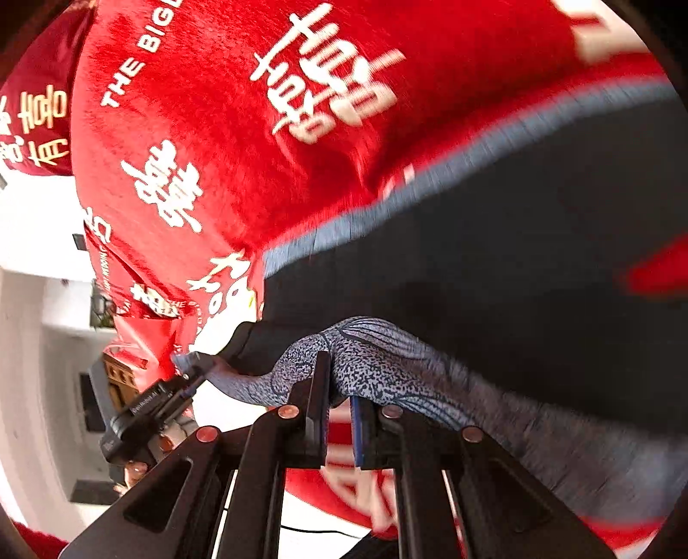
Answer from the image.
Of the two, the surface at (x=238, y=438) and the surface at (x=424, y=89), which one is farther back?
surface at (x=424, y=89)

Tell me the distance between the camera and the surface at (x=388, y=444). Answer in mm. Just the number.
66

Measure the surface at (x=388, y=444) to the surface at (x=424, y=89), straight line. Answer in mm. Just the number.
304

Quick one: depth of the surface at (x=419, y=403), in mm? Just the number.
86

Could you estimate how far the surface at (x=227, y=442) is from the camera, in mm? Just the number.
63

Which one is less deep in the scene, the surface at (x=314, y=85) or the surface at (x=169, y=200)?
surface at (x=314, y=85)

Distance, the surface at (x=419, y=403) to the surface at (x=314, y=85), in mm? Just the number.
308

